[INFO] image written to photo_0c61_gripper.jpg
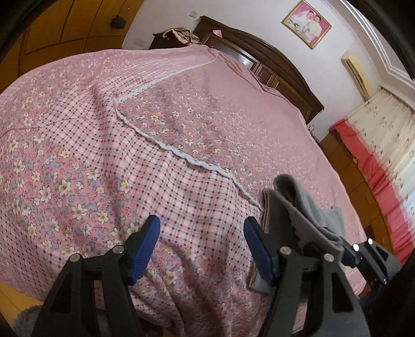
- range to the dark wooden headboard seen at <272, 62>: 170 centimeters.
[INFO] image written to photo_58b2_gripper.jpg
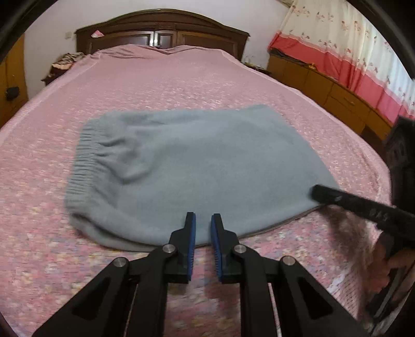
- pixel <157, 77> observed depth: 42 centimeters.
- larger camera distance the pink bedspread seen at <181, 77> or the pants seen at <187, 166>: The pink bedspread.
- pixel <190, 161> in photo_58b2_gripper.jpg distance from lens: 16 centimeters.
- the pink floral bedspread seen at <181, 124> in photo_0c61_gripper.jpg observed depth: 25 centimeters.
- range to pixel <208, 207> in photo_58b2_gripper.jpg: 13 centimeters.
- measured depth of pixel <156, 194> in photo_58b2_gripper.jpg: 14 centimeters.
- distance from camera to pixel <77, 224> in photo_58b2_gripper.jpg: 10 centimeters.
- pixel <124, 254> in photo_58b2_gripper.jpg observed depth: 10 centimeters.
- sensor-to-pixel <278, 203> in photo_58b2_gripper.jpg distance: 14 centimeters.
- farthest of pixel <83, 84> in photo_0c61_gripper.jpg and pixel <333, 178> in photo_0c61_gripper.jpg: Pixel <333, 178> in photo_0c61_gripper.jpg.
